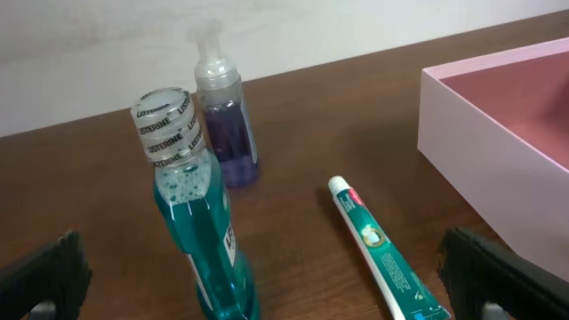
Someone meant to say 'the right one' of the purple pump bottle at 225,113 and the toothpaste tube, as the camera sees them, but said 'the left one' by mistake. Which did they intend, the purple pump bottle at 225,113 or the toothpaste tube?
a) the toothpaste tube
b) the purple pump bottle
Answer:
a)
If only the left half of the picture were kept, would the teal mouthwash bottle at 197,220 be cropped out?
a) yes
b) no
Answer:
b)
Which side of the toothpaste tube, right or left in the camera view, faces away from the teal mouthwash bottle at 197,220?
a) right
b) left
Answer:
a)
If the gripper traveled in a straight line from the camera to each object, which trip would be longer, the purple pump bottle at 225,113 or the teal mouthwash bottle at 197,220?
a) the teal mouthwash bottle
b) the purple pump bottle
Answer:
b)
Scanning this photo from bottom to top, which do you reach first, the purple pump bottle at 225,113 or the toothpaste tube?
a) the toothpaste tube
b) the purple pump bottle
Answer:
a)
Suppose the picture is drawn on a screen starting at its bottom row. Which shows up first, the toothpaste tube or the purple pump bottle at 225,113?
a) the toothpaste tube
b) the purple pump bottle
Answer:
a)
